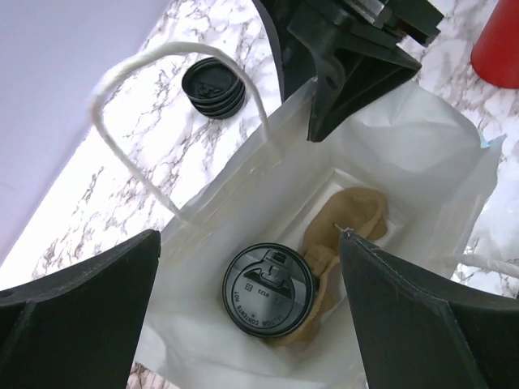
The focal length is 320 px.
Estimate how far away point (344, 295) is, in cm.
39.5
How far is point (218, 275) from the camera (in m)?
0.31
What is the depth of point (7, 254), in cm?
55.2
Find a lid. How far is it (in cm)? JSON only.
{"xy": [269, 281], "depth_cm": 29.7}
